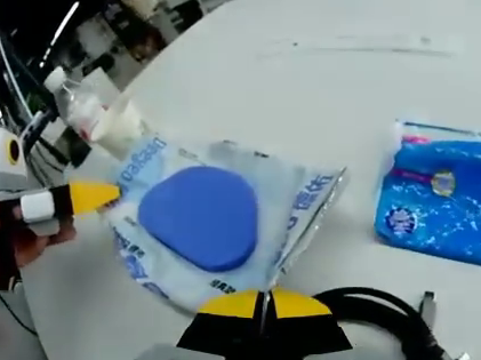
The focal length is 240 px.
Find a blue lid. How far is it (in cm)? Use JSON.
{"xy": [201, 213], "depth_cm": 15.6}
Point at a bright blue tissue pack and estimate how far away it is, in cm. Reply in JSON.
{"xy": [459, 190], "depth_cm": 12.3}
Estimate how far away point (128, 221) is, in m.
0.188
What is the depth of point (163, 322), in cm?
15.9
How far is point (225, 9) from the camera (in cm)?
73.7
